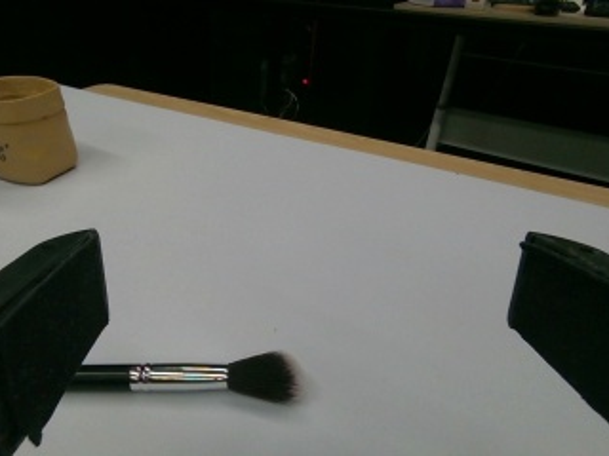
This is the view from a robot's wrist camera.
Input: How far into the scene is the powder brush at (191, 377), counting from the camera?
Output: About 0.187 m.
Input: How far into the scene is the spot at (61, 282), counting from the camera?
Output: About 0.068 m.
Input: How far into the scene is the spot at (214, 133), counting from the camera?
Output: About 0.462 m.
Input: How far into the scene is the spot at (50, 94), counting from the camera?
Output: About 0.326 m.
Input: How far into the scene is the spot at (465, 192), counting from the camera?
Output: About 0.378 m.
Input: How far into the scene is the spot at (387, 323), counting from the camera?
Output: About 0.239 m.
